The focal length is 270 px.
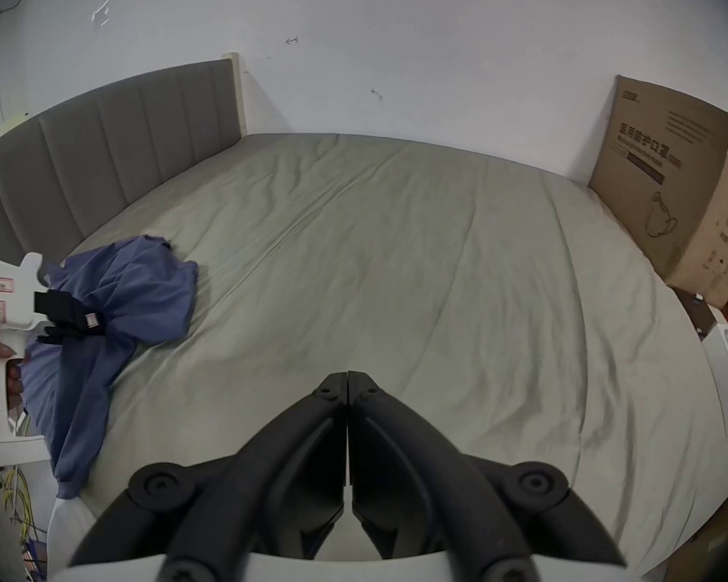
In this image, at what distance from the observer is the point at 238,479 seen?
4.8 cm

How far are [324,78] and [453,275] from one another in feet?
2.978

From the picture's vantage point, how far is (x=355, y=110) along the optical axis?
2.805ft

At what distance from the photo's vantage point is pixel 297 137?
0.867 m

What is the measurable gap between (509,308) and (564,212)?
1.510 feet

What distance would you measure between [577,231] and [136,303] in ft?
2.835

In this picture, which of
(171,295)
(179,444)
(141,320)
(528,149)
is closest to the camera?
(179,444)

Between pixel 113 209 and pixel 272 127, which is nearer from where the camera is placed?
pixel 113 209

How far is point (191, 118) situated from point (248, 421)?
0.938 m

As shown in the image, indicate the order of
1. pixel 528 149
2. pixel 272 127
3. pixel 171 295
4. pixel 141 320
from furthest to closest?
pixel 272 127 > pixel 528 149 > pixel 171 295 > pixel 141 320

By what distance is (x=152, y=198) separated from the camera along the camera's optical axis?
0.541 meters

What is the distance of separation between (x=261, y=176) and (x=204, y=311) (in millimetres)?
438

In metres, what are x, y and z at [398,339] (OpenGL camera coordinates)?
(0.039, -0.056, -0.303)

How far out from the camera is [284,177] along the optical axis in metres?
0.598

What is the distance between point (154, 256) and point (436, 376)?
426mm

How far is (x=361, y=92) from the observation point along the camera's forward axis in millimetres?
800

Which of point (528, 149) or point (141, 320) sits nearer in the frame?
point (141, 320)

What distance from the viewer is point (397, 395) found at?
0.256 meters

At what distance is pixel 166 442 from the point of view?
0.191 metres

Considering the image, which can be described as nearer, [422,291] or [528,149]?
[422,291]

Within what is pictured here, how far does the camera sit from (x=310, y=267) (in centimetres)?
37.6

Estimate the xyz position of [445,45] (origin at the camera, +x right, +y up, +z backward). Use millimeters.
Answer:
(297, 811, -616)

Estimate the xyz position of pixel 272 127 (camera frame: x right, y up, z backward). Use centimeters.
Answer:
(-38.6, 69.4, -95.5)
